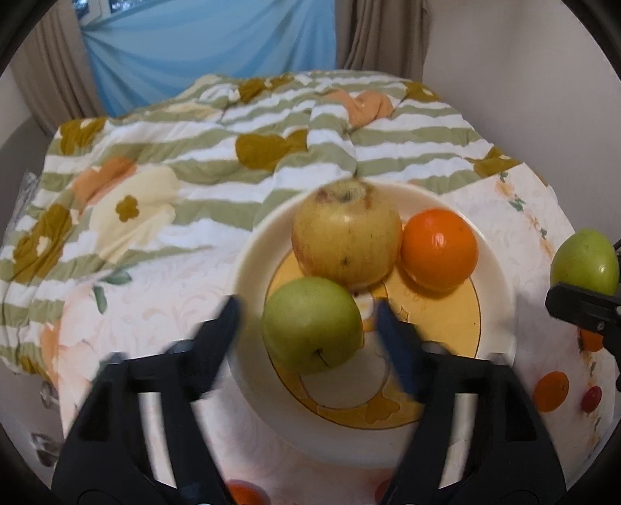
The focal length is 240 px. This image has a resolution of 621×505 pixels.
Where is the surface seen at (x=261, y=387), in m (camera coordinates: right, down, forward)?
(-0.027, 0.075, 0.117)

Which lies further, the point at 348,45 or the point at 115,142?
the point at 348,45

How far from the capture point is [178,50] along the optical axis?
28.72 inches

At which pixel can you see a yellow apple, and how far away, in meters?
(345,233), 0.125 meters

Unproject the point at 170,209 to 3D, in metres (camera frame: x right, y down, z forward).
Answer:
(-0.314, -0.091, 0.467)

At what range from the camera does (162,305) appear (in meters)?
0.169

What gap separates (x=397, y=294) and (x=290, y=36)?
1324 millimetres

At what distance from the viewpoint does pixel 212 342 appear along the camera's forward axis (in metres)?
0.082

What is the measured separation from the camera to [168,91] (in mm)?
895

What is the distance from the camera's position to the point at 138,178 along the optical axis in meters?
0.455

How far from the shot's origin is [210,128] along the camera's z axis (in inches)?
22.04

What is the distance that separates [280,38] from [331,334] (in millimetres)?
1351

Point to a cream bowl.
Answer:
(497, 311)

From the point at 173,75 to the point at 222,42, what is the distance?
0.309m

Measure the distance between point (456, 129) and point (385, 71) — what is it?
721 mm

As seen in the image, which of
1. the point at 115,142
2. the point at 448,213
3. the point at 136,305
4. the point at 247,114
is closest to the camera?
the point at 448,213

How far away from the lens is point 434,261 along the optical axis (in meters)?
0.134

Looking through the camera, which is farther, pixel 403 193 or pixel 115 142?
pixel 115 142

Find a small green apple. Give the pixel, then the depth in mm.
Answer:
(312, 325), 94 mm

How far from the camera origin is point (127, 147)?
1.618 ft
